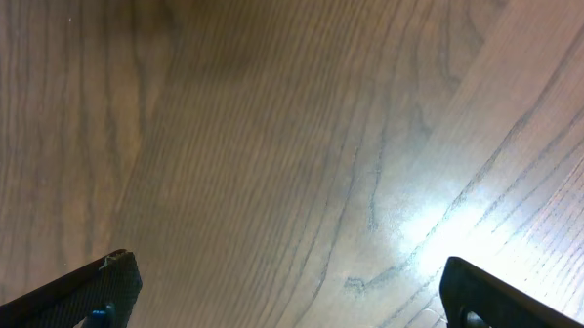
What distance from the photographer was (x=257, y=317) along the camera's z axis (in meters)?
0.25

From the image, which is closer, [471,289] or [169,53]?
[471,289]

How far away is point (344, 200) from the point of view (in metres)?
0.23

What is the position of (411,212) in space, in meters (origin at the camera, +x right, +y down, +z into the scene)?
(0.085, 0.035, 0.228)

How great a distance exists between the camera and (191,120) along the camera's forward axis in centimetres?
21.8

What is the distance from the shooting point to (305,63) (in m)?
0.21

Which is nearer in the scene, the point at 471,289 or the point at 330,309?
the point at 471,289

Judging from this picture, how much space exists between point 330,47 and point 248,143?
0.08 metres

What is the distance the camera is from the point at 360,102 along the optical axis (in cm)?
21.1

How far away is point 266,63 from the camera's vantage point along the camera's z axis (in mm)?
207

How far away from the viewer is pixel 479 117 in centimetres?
21.0

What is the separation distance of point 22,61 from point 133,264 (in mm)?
208

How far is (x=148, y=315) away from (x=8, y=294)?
121 millimetres

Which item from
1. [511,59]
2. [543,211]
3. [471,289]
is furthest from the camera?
[543,211]

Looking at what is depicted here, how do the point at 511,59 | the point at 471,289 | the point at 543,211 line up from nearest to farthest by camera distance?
the point at 471,289
the point at 511,59
the point at 543,211

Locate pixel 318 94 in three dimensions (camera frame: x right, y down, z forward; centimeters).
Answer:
(1.8, -4.6, 21.0)

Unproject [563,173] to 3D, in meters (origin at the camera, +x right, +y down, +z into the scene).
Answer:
(0.184, 0.006, 0.217)

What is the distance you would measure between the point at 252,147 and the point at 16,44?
0.17m

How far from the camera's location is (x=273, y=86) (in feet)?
0.69

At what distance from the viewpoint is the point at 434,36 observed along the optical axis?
0.653 feet

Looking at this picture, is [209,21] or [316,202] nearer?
[209,21]

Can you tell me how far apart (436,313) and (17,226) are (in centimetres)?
33.6

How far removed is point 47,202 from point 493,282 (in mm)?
286
